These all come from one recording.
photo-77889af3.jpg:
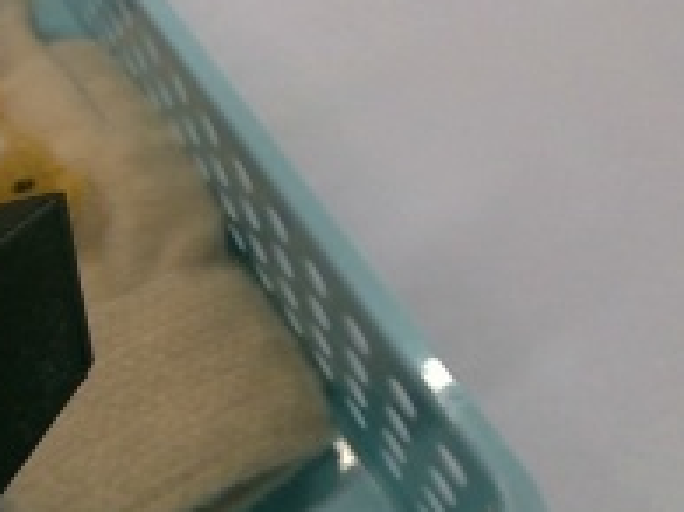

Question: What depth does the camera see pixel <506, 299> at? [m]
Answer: 0.22

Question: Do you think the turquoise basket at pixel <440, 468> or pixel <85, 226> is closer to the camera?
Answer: turquoise basket at pixel <440, 468>

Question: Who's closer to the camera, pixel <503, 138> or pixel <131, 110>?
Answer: pixel <131, 110>

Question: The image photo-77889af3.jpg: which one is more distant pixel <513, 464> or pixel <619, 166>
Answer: pixel <619, 166>

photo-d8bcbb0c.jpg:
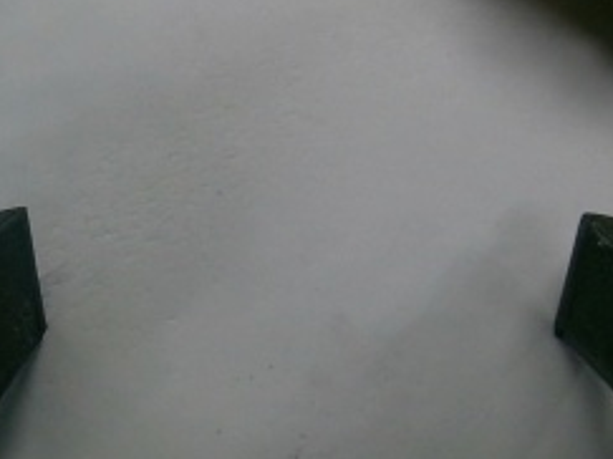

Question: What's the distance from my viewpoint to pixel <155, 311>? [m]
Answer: 0.10

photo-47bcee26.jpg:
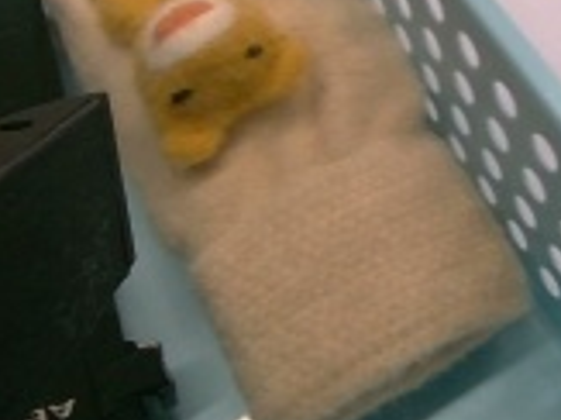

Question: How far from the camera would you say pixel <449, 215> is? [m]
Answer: 0.18

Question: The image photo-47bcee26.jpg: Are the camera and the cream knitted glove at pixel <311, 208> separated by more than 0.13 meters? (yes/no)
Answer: yes

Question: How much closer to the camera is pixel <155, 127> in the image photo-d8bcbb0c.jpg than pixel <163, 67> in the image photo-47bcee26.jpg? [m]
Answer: 0.07

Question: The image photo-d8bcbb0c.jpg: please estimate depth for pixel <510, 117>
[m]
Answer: 0.12

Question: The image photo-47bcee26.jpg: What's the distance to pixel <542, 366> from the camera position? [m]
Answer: 0.19

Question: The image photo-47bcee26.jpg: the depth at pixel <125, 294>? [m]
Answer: 0.23

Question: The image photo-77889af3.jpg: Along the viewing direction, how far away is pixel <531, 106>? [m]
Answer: 0.26

